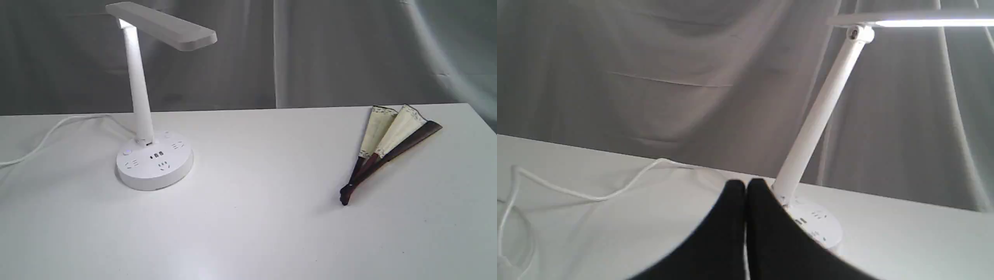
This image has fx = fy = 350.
What's the distance between the gripper's fingertips and the lamp at (819,116) (millimeters)? Number only. 371
